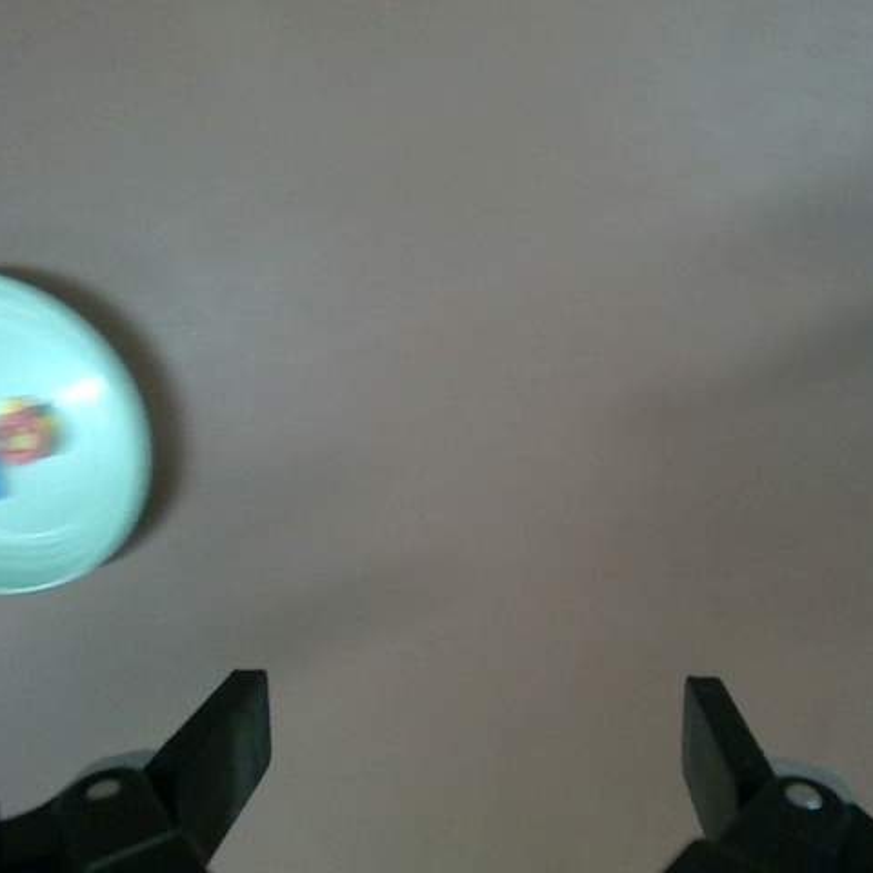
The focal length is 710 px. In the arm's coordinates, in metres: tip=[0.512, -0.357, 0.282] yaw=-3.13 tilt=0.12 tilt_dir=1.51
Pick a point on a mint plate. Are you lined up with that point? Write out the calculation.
Mint plate: at (62, 528)
Where the gripper would land: (509, 449)
Offset right in the image ≈ -0.289 m
Offset up in the image ≈ -0.046 m
Image right, in the arm's axes = (cos(yaw), sin(yaw)) = (cos(-3.13), sin(-3.13)) = (-1.000, -0.012)
Image up, in the arm's axes = (-sin(yaw), cos(yaw)) = (0.012, -1.000)
Move = offset right × image right + offset up × image up = -0.289 × (-1.000, -0.012) + (-0.046) × (0.012, -1.000) = (0.288, 0.049) m
Target = tip + move = (0.512, -0.357) + (0.288, 0.049) = (0.800, -0.308) m
Distance to move = √(0.288² + 0.049²) = 0.292 m
Lined up (within 0.02 m)? 0.292 ≥ 0.02, so no
